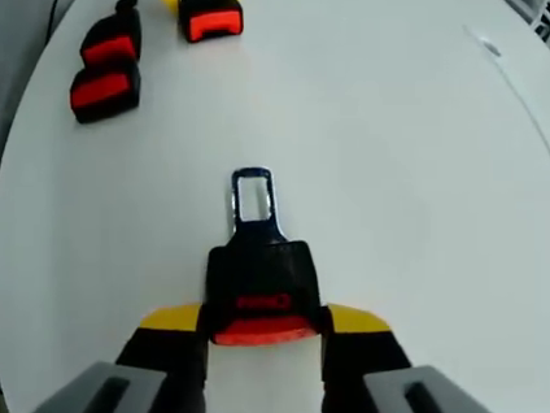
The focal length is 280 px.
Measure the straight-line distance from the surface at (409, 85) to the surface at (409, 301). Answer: About 17.5cm
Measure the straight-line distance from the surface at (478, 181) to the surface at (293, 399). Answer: About 19.9cm
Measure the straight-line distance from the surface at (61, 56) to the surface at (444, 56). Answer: About 41.9cm
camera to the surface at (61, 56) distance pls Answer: About 19.0cm
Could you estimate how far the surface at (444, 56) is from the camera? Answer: About 23.2cm
